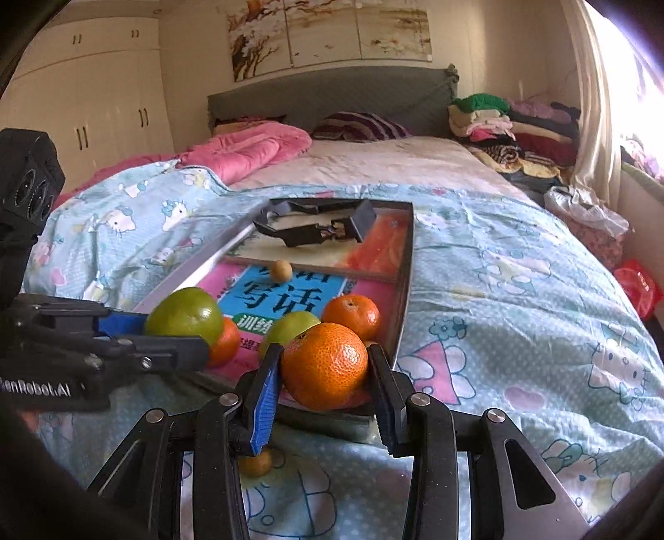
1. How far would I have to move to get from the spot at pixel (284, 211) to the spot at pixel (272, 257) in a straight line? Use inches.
In the real scene, the spot at pixel (284, 211) and the spot at pixel (272, 257) are separated by 4.3 inches, point to point.
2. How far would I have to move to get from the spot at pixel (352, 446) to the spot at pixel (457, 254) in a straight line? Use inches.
In the real scene, the spot at pixel (352, 446) and the spot at pixel (457, 254) are separated by 9.3 inches, point to point.
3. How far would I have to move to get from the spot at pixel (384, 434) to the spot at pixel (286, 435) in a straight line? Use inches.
In the real scene, the spot at pixel (384, 434) and the spot at pixel (286, 435) are separated by 3.0 inches, point to point.
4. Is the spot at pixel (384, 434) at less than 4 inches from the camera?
yes
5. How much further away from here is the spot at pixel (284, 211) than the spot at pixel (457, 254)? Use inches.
Relative to the spot at pixel (457, 254), the spot at pixel (284, 211) is further back by 3.6 inches.
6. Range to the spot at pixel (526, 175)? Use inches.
Relative to the camera, the spot at pixel (526, 175) sits at a depth of 41.5 inches.
